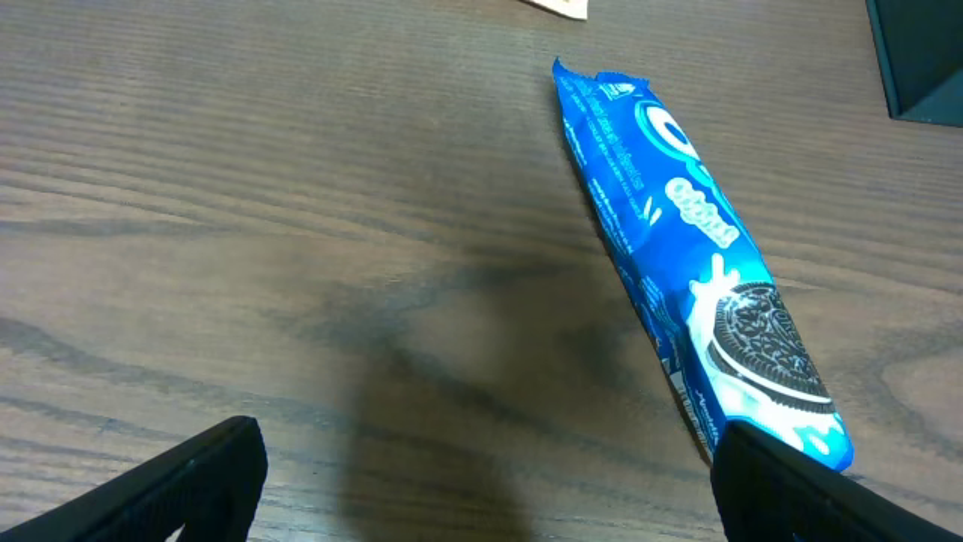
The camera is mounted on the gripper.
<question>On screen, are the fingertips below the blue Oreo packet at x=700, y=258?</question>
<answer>yes</answer>
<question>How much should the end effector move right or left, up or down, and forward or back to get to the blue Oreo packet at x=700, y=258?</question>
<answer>right by 7.5 centimeters; up by 0.2 centimeters; forward by 8.4 centimeters</answer>
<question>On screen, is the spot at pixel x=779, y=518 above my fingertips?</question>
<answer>no</answer>
